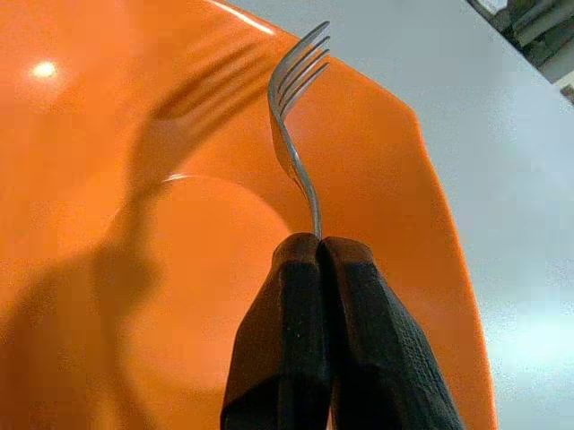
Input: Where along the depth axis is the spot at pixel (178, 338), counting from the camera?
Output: It's roughly 0.143 m from the lens.
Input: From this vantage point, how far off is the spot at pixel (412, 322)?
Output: Maybe 0.066 m.
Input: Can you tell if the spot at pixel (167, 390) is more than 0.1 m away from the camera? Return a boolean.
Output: True
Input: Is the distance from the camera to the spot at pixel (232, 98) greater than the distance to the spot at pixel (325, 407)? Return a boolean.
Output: True
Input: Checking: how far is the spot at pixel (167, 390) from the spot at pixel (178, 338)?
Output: Roughly 0.019 m.
